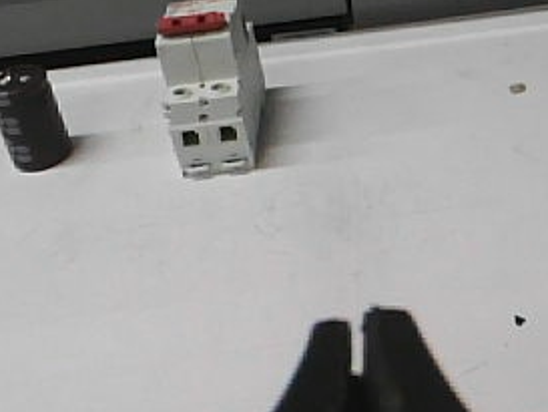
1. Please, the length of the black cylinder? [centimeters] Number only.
5.2
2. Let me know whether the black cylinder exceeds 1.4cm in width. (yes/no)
Yes.
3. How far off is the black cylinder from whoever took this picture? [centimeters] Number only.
46.9
